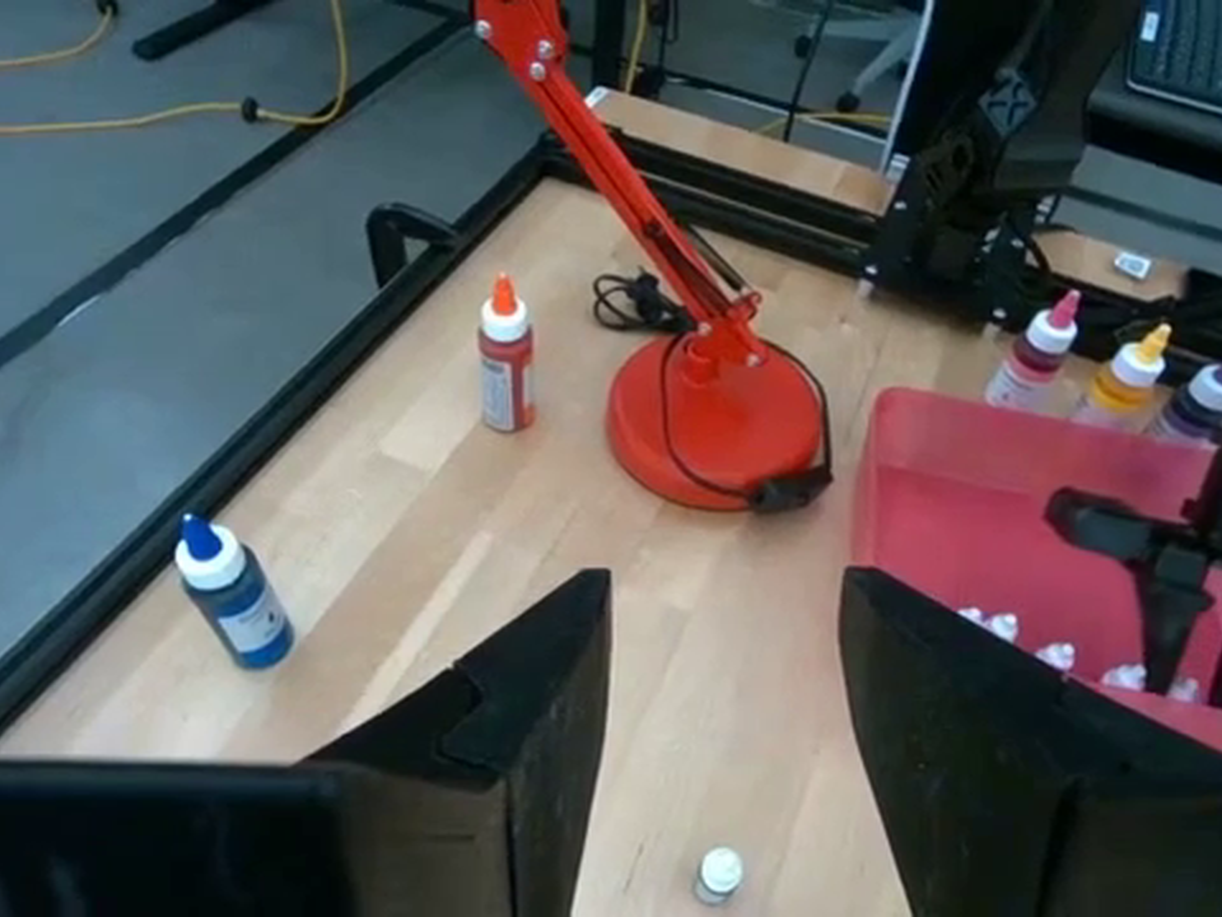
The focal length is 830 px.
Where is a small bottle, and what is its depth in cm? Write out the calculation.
Pixel: (227, 587)
Endpoints: (202, 609), (260, 569)
Size in pixels = sqrt((260 - 202)^2 + (609 - 569)^2) = 70 px
Actual size: about 3.2 cm
Depth = focal length * actual size / size in pixels = 830 * 3.2 / 70 = 37.9 cm
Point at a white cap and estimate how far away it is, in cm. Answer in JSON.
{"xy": [719, 864], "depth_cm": 37.6}
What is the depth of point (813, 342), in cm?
64.8
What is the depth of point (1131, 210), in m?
2.282
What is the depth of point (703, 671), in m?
0.467
